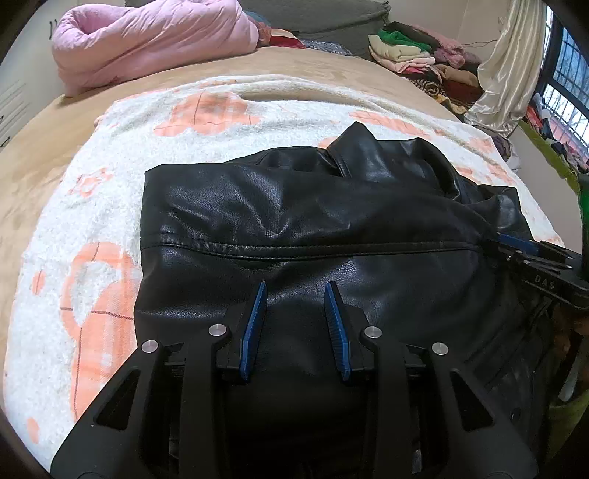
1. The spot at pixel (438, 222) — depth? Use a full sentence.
Looking through the camera, the spot at pixel (438, 222) is about 5.9 inches away.
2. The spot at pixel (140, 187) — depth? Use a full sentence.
Looking through the camera, the spot at pixel (140, 187) is about 6.5 inches away.
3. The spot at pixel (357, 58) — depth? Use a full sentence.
Looking through the camera, the spot at pixel (357, 58) is about 47.0 inches away.
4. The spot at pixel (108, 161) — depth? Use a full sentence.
Looking through the camera, the spot at pixel (108, 161) is about 7.4 inches away.
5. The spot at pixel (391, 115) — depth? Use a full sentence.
Looking through the camera, the spot at pixel (391, 115) is about 15.2 inches away.
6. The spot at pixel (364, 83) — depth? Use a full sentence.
Looking through the camera, the spot at pixel (364, 83) is about 23.9 inches away.
